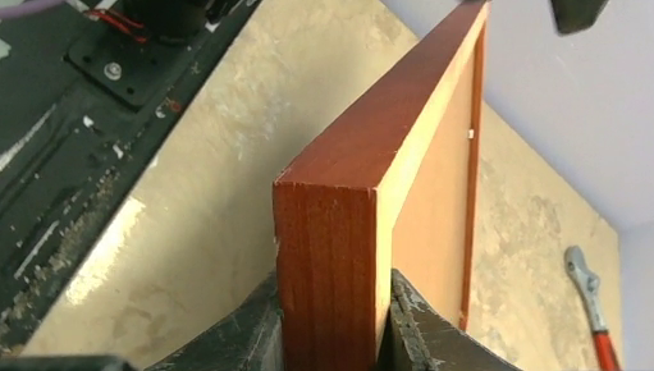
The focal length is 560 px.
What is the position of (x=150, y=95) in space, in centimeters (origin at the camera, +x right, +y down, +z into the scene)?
(-14.9, -7.6, 47.5)

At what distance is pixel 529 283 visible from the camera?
0.714m

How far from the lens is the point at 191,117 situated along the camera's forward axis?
1.620ft

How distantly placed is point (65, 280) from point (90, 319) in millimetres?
31

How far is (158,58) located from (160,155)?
0.093m

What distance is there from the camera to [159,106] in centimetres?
48.1

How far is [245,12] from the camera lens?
23.15 inches

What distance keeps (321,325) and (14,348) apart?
0.323 meters

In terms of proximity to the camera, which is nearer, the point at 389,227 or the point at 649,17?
the point at 389,227

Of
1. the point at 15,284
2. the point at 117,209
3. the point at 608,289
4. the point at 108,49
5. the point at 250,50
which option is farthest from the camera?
the point at 608,289

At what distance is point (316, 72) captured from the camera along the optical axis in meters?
0.617

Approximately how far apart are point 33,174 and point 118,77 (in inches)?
4.25

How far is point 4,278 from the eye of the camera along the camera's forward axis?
36.4 centimetres

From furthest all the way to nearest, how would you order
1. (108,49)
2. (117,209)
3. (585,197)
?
(585,197) > (108,49) > (117,209)

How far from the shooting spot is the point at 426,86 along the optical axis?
0.156m

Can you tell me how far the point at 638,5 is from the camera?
65.5 centimetres

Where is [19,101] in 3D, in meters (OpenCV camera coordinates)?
(-0.221, -0.060, 0.406)

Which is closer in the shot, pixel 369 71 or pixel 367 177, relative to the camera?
pixel 367 177

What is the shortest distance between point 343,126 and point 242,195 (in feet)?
1.236

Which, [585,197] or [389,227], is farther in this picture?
[585,197]

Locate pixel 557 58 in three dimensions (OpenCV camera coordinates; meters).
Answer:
(0.313, -0.173, 0.740)

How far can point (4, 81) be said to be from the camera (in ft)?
1.330

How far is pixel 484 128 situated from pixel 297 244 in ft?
2.392
